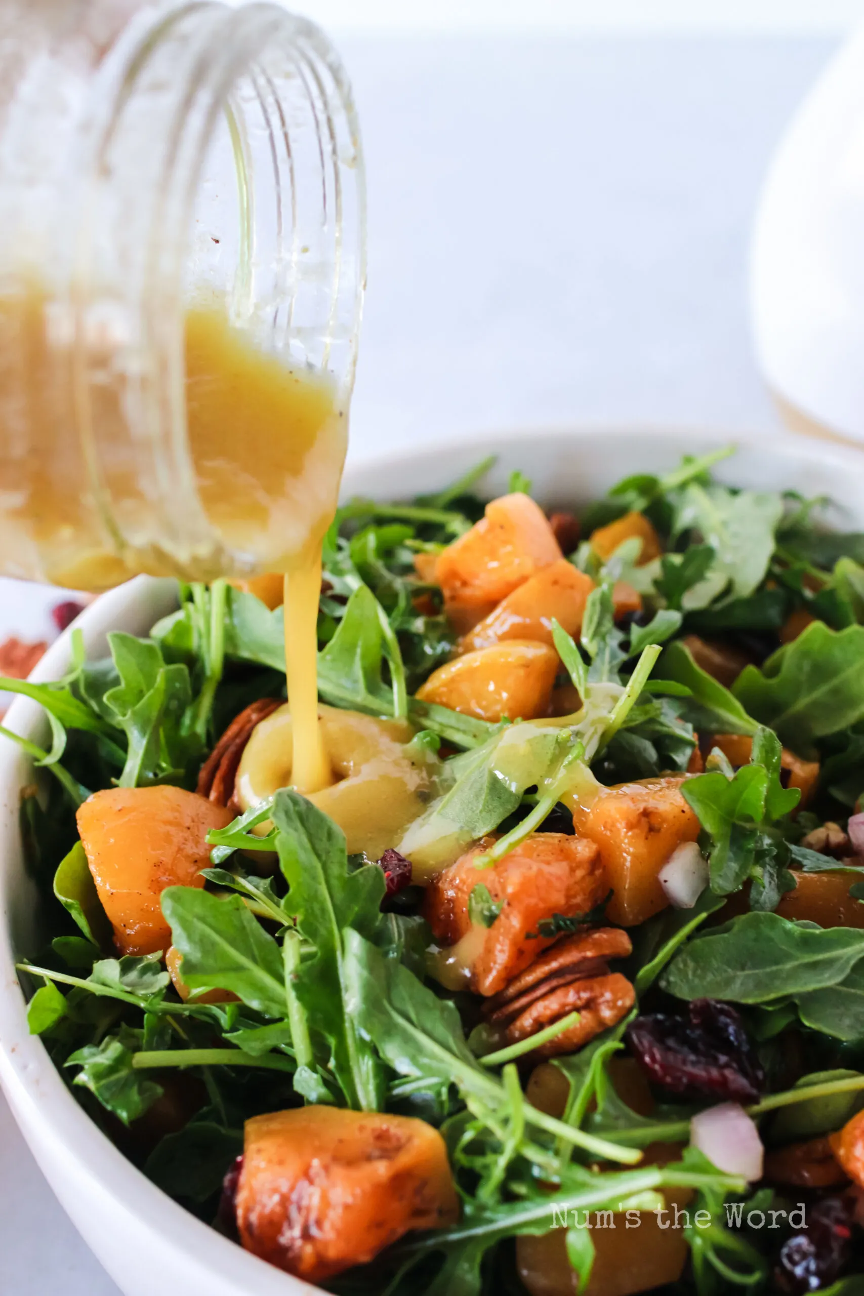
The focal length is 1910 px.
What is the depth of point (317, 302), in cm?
28.2
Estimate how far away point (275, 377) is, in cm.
27.3
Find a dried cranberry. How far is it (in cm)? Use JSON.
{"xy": [698, 1053], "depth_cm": 25.1}
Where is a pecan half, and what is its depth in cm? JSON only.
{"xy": [566, 991], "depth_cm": 25.3}
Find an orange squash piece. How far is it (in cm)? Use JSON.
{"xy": [338, 1187], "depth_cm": 23.5}
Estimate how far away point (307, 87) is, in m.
0.273
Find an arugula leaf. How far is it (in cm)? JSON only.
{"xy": [329, 933], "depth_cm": 26.0}
